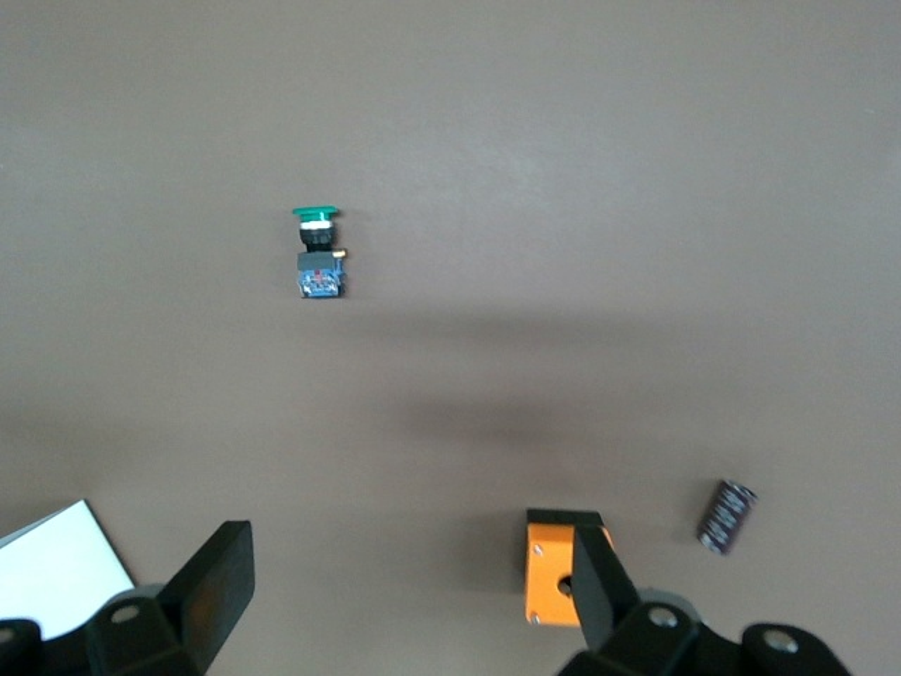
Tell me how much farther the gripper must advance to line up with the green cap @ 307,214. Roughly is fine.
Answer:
Approximately 0.31 m
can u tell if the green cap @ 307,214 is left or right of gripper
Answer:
Left
